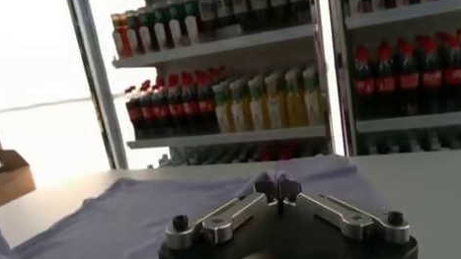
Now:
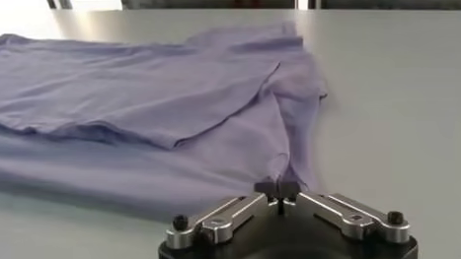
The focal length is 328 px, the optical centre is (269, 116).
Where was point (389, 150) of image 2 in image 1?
out of view
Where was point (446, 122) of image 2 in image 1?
out of view
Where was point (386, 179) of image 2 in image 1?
out of view
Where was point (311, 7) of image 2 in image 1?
[347, 143]
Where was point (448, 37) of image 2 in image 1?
out of view
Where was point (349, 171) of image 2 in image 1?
out of view
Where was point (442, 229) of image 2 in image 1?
out of view
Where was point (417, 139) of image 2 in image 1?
out of view
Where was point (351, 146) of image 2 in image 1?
out of view
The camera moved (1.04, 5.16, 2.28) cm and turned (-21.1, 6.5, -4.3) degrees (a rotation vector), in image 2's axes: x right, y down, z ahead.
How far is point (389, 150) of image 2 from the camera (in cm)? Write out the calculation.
Same point in image 1: out of view, so can't triangulate
Estimated depth ≈ 28.9 cm
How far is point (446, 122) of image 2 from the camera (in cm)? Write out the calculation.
Same point in image 1: out of view, so can't triangulate
Estimated depth ≈ 31.7 cm
